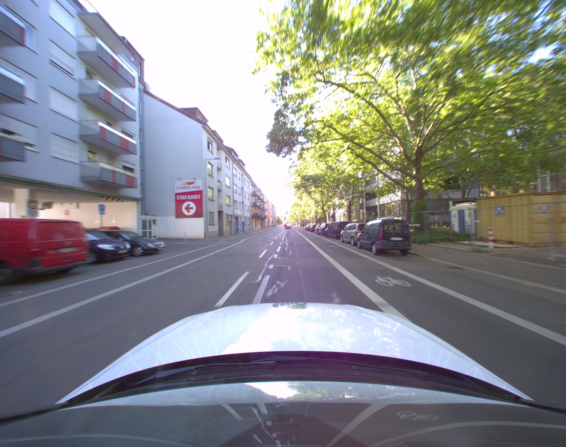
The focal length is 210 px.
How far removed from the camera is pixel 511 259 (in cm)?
783

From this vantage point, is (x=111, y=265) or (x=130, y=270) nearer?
(x=130, y=270)

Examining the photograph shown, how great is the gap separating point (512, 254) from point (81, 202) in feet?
99.0

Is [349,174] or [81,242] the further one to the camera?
[349,174]

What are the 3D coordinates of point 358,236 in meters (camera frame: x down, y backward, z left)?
(0.84, -12.99, -4.41)

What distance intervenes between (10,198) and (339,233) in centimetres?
2644

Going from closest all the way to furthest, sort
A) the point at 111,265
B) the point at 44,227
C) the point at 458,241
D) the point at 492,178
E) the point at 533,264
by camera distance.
the point at 44,227
the point at 533,264
the point at 111,265
the point at 458,241
the point at 492,178

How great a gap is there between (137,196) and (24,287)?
16.2 metres

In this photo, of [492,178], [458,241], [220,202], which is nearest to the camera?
[458,241]

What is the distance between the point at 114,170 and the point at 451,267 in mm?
21023

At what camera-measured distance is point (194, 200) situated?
2265 cm

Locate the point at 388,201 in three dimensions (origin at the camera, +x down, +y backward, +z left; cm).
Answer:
(-433, -4491, -2151)

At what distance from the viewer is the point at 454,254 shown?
950cm

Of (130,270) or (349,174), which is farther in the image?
(349,174)

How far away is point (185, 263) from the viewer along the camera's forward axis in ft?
28.7

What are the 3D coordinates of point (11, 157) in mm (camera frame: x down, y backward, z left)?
(-2951, -9783, 12728)

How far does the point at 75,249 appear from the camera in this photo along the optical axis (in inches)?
289

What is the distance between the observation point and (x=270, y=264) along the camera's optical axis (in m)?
7.73

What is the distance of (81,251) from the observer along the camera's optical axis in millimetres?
7540

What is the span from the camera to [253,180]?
55.9m

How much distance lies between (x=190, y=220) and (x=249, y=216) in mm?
25348

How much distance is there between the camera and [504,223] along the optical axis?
442 inches

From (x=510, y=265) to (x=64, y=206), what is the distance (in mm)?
31129
